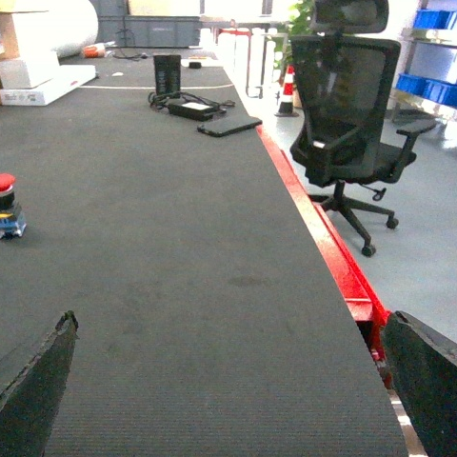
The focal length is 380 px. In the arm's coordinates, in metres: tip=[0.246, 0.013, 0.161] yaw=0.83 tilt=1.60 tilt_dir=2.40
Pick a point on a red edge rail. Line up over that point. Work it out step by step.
Red edge rail: at (367, 308)
Where the gripper would land: below the picture
Gap right in the picture ≈ 0.173 m
Gap up in the picture ≈ 0.246 m
Picture right, in the arm's axes = (cos(yaw), sin(yaw)) = (cos(0.83), sin(0.83)) = (0.675, 0.738)
Picture up, in the arm's axes = (-sin(yaw), cos(yaw)) = (-0.738, 0.675)
Move = gap right * picture right + gap up * picture up = 0.173 * (0.675, 0.738) + 0.246 * (-0.738, 0.675) = (-0.065, 0.294) m
Target = tip + move = (0.246, 0.013) + (-0.065, 0.294) = (0.181, 0.307) m
Length of the move = sqrt((-0.065)^2 + 0.294^2) = 0.301 m
Lined up before moving (within 0.02 m)? 0.301 >= 0.02, so no
